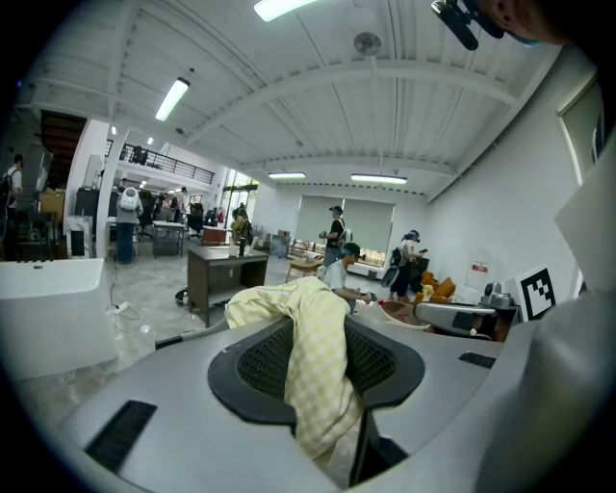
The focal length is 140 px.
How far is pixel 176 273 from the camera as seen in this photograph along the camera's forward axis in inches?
76.60

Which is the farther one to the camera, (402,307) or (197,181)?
(197,181)

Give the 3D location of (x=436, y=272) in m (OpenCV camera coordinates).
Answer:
(2.699, 0.584, 2.563)

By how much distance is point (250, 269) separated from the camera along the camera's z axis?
180.5cm

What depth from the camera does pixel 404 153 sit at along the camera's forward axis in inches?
83.27

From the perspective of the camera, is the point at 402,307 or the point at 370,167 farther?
the point at 370,167

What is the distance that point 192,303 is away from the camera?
49.38 inches

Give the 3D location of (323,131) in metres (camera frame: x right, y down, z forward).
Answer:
(0.205, -1.941, 2.087)

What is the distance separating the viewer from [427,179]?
8.879ft

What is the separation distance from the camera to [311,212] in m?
4.986

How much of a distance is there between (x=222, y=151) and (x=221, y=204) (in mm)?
2165

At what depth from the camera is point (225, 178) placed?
4.498m

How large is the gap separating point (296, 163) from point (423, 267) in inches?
160.36

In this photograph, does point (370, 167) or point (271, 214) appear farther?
point (271, 214)

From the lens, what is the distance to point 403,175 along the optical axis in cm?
292.2

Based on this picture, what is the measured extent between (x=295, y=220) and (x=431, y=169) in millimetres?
4162

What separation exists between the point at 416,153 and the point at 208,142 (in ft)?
14.368
